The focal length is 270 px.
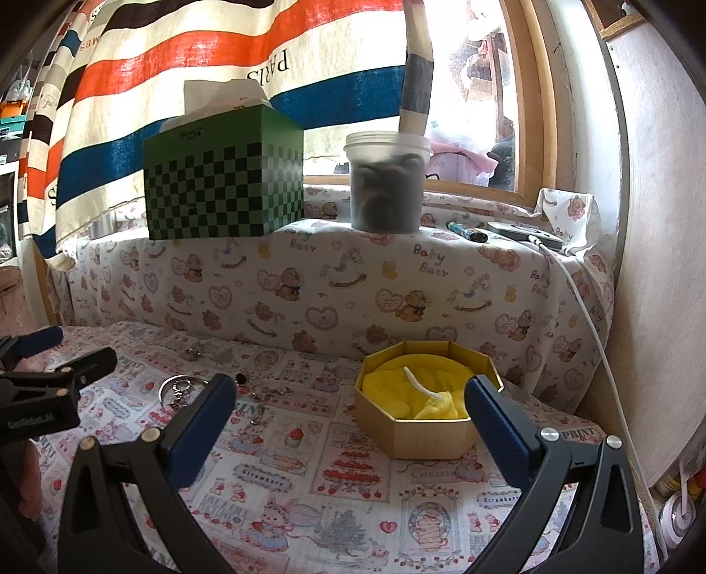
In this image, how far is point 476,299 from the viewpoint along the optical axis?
25.3 cm

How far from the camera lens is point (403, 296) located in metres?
0.272

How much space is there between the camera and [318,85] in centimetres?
25.5

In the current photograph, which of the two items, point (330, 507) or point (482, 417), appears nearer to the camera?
point (482, 417)

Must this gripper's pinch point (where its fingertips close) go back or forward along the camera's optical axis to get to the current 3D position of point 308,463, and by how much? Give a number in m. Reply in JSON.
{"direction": "forward", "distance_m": 0.042}

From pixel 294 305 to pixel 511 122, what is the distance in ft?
1.507

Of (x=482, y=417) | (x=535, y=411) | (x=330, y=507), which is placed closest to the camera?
(x=482, y=417)

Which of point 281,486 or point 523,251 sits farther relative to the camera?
point 523,251

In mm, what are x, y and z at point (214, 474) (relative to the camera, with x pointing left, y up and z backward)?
(101, -130, -149)

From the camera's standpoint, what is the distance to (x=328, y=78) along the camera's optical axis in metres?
0.241

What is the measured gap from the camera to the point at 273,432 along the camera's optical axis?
0.646 ft

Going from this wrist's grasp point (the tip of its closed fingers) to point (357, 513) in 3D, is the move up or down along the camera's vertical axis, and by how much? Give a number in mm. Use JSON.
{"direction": "down", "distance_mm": 102}

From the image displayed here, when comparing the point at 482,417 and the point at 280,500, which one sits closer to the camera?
the point at 482,417

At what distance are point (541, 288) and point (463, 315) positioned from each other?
0.096 meters

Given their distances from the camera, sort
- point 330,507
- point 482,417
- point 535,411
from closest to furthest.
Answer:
point 482,417 → point 330,507 → point 535,411

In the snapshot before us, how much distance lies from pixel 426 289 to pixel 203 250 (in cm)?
25.6

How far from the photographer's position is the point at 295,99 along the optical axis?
28.0 centimetres

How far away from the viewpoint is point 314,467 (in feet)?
0.556

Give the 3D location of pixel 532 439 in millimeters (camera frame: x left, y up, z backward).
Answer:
(-53, -41, -58)

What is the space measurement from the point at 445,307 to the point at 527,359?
0.129m

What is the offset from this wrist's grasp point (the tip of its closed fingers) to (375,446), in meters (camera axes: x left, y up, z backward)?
(-0.018, -0.081, -0.061)

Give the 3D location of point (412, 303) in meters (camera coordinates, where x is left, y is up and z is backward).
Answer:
(-0.063, -0.006, -0.274)

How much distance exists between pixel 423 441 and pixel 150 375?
0.285 m

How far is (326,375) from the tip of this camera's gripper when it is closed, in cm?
15.7

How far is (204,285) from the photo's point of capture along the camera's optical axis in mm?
304

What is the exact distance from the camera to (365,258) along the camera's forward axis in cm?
26.3

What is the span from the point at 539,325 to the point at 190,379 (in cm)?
38.7
